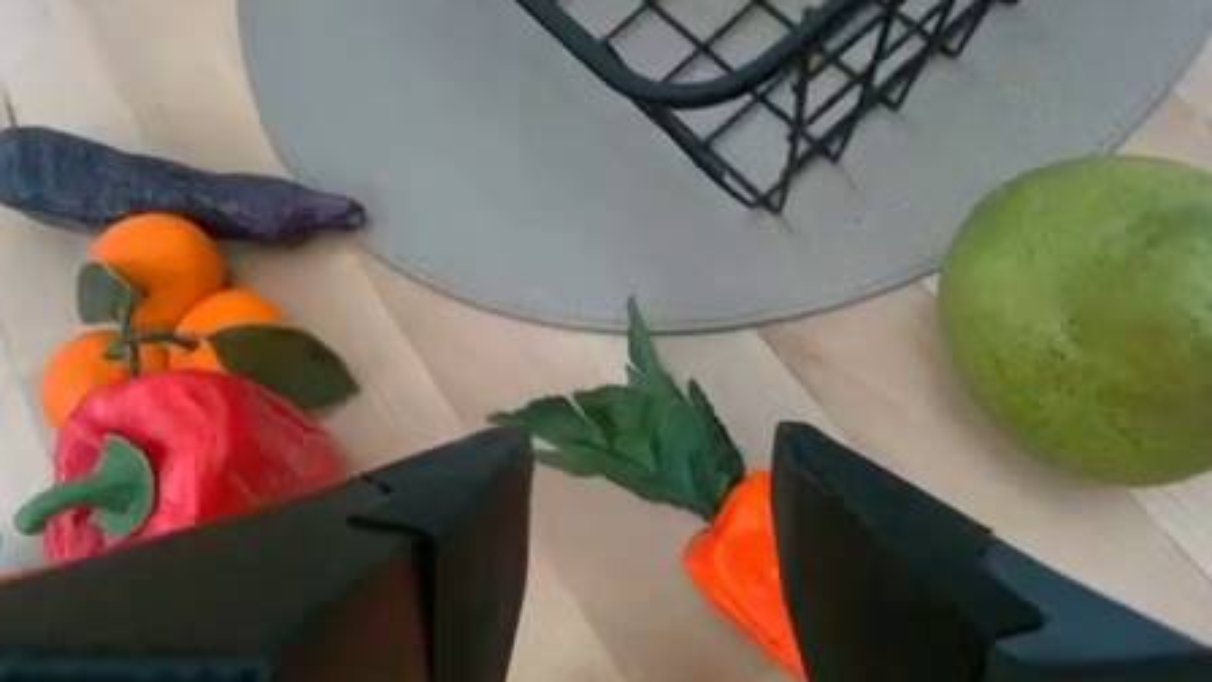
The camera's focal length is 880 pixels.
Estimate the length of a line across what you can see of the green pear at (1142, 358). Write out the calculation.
Physical size ≈ 7.4 cm
Opposite edges: (1114, 482), (1188, 166)
Size in the image = √((1188 − 1114)² + (482 − 166)²) = 325 px
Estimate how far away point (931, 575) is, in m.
0.065
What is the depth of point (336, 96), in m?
0.345
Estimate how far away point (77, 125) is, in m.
0.382
